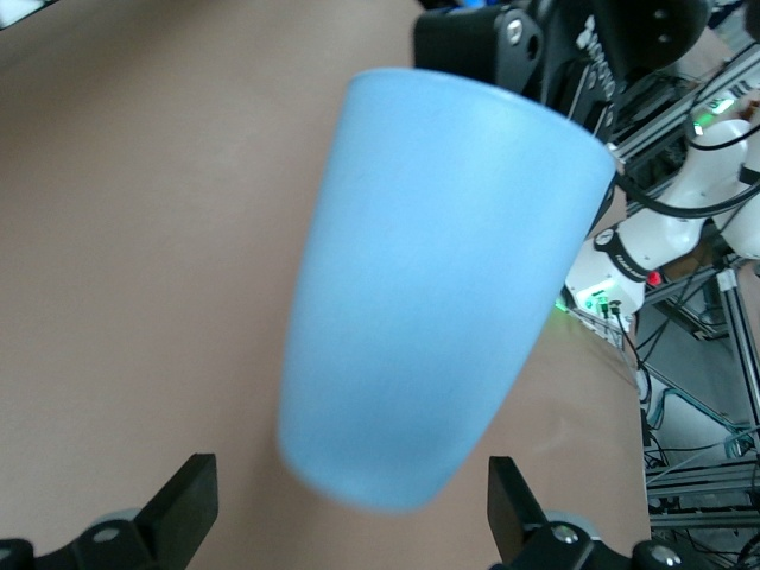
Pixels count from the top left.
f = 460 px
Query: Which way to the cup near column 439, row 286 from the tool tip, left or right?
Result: right
